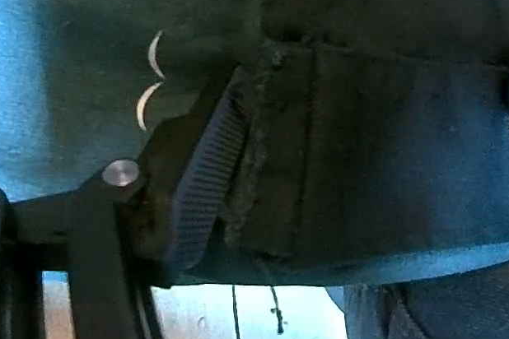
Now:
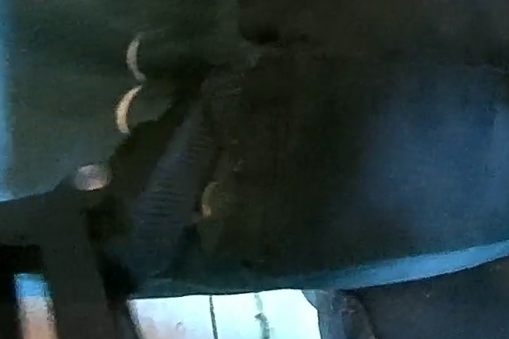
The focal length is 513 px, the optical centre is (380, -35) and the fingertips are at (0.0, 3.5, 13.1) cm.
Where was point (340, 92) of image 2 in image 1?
[366, 90]
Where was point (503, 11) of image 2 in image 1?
out of view
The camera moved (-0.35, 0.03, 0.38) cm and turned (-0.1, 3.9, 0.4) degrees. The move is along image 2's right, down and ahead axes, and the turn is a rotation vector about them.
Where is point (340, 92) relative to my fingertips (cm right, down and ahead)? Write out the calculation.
Match in image 1: (366, 90)
Lens distortion: small
Corrected for the turn = (366, 90) rotated by (0.1, -3.9, -0.4) degrees = (332, 90)
Shift in x = 332 - 340 = -8 px, too small to triangulate
Depth by eye ≈ 10.5 cm
Right of the camera = (x - centre x) · depth / focal length = (340 - 380) · 10.5 / 513 = -0.8 cm
Down from the camera = (y - centre y) · depth / focal length = (92 - (-35)) · 10.5 / 513 = 2.6 cm
Offset = (right, down, depth) - fingertips = (-0.8, 2.6, 10.5) - (0.0, 3.5, 13.1) = (-0.8, -0.9, -2.6) cm
Between the fingers? maybe
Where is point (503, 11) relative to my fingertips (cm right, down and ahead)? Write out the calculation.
Match in image 1: out of view, so can't triangulate
Depth by eye ≈ 12.4 cm
Right of the camera = (x - centre x) · depth / focal length = (503 - 380) · 12.4 / 513 = 3.0 cm
Down from the camera = (y - centre y) · depth / focal length = (11 - (-35)) · 12.4 / 513 = 1.1 cm
Offset = (right, down, depth) - fingertips = (3.0, 1.1, 12.4) - (0.0, 3.5, 13.1) = (3.0, -2.4, -0.7) cm
Between the fingers? no
